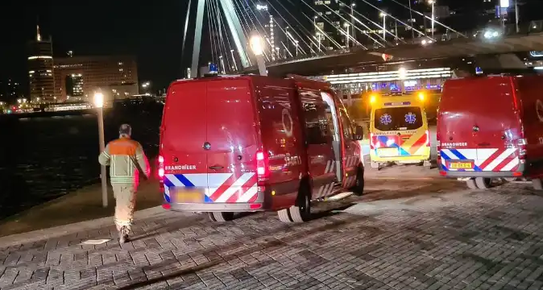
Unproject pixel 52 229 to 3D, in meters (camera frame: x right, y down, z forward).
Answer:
(-3.50, 1.36, 11.05)

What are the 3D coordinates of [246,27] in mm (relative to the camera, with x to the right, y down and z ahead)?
(-2678, -12340, 72709)

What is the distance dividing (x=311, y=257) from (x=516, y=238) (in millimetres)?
2898

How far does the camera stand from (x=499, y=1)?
178 ft

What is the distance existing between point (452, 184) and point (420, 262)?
799 centimetres

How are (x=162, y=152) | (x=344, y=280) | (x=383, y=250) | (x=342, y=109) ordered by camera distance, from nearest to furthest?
(x=344, y=280), (x=383, y=250), (x=162, y=152), (x=342, y=109)

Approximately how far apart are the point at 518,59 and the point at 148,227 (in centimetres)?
7163

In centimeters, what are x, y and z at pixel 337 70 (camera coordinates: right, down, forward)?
(761, -858, 8000)

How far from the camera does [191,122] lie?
10.3 m

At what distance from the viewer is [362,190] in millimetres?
14108

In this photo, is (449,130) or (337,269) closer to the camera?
(337,269)

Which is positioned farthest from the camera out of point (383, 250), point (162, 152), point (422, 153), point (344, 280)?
point (422, 153)

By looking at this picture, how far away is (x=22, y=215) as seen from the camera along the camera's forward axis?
14119 millimetres

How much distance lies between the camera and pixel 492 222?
10453 mm

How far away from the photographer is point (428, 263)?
794 centimetres

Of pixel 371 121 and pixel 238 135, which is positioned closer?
pixel 238 135

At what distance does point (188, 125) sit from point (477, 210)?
16.4ft

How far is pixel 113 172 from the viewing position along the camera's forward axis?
9733 mm

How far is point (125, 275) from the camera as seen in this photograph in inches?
302

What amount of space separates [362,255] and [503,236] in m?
2.24

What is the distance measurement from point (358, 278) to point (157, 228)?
4514mm

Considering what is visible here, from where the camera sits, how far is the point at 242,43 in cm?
5409

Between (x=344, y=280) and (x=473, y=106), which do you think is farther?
(x=473, y=106)
